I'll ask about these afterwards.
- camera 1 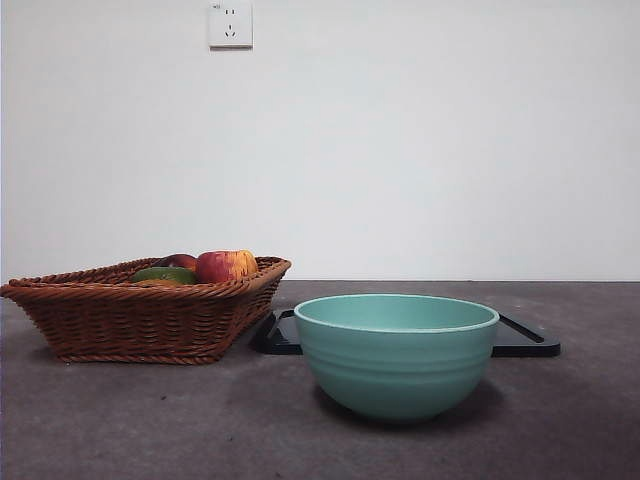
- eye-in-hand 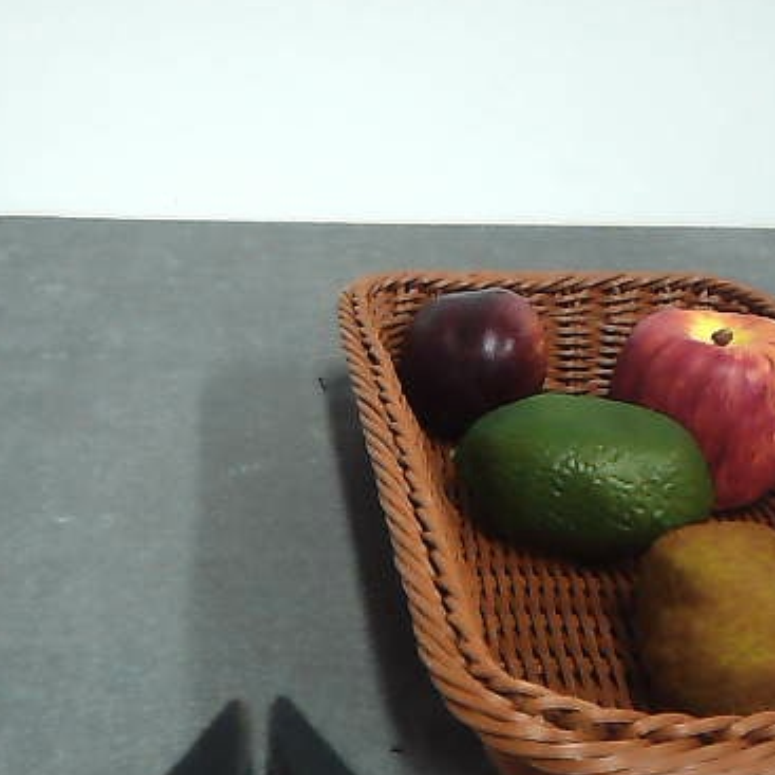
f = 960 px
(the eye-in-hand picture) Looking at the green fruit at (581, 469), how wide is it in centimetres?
5.7 cm

